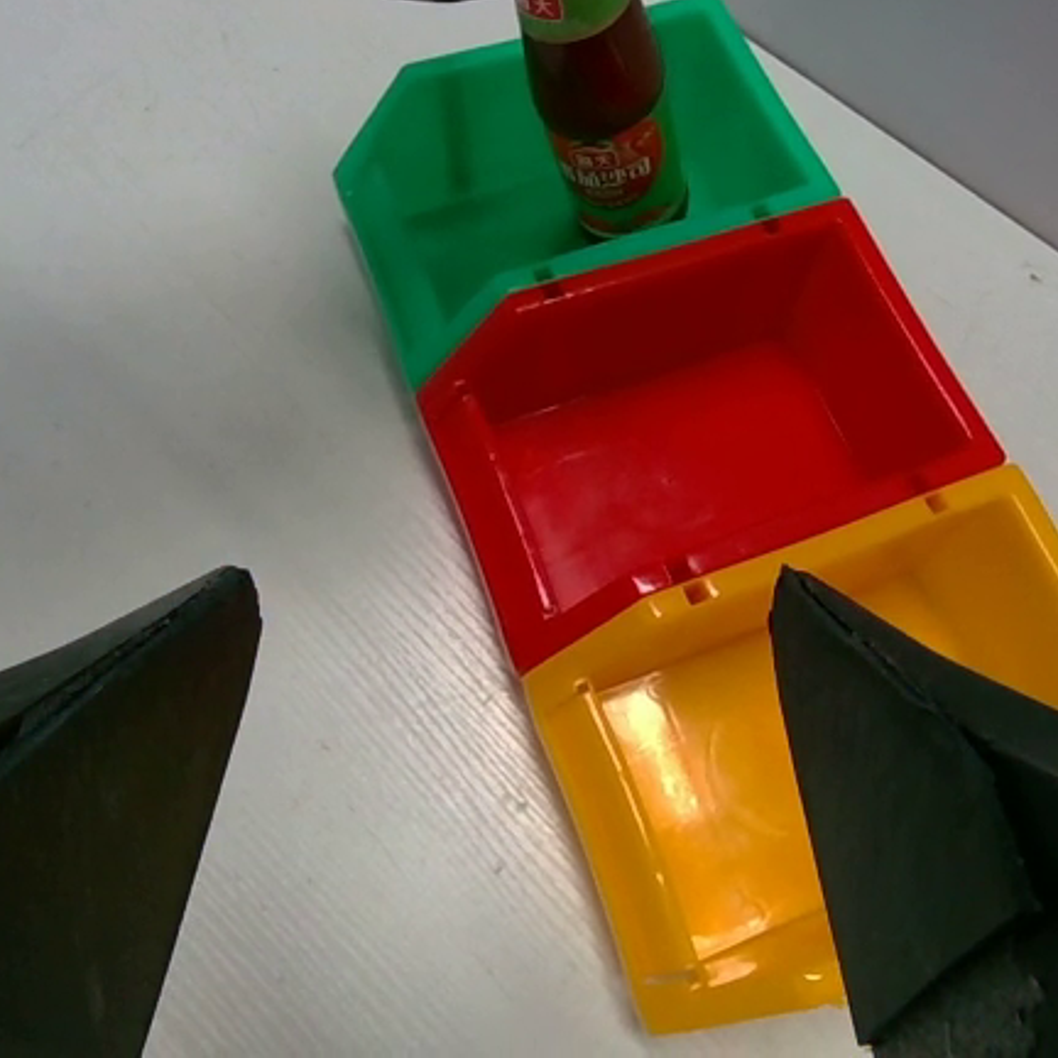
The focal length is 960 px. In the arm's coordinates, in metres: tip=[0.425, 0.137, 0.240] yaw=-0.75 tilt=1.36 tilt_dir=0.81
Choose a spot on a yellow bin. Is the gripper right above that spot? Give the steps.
Yellow bin: pixel (660, 721)
Spot straight below the gripper: (504, 810)
Gap right in the picture ≈ 0.058 m
Gap up in the picture ≈ 0.032 m
Picture right, in the arm's axes = (cos(yaw), sin(yaw)) = (cos(-0.75), sin(-0.75)) = (0.732, -0.682)
Picture up, in the arm's axes = (-sin(yaw), cos(yaw)) = (0.682, 0.732)
Move = gap right × picture right + gap up × picture up = 0.058 × (0.732, -0.682) + 0.032 × (0.682, 0.732) = (0.064, -0.016) m
Target = tip + move = (0.425, 0.137) + (0.064, -0.016) = (0.489, 0.121) m
Distance to move = √(0.064² + (-0.016)²) = 0.066 m
Lined up (within 0.02 m)? 0.066 ≥ 0.02, so no
